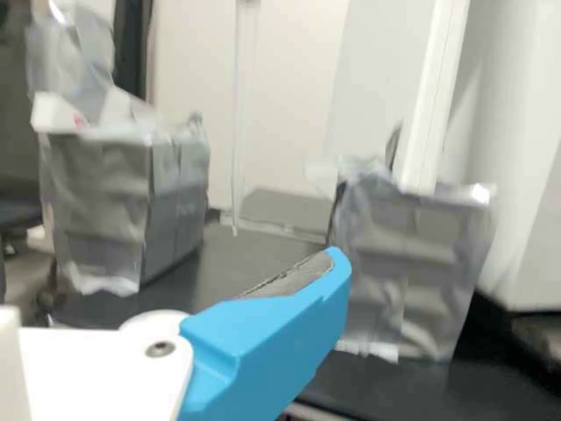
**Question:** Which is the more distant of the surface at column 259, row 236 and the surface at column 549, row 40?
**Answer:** the surface at column 259, row 236

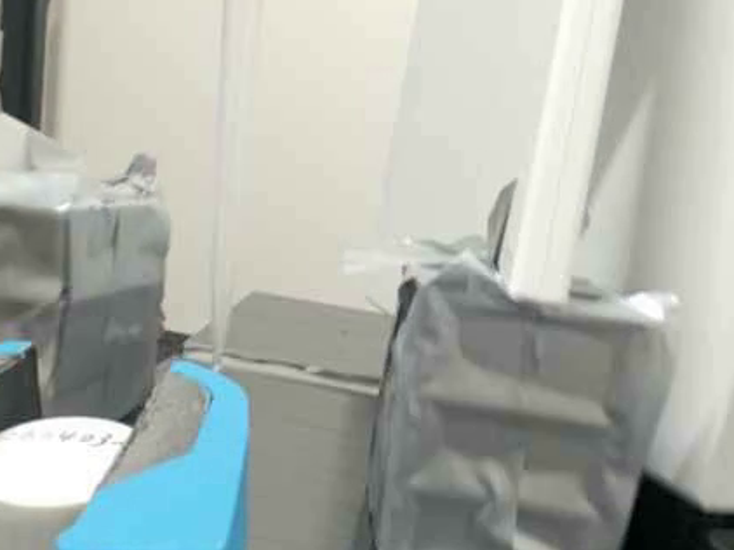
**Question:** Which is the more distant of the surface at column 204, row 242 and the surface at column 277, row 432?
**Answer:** the surface at column 204, row 242

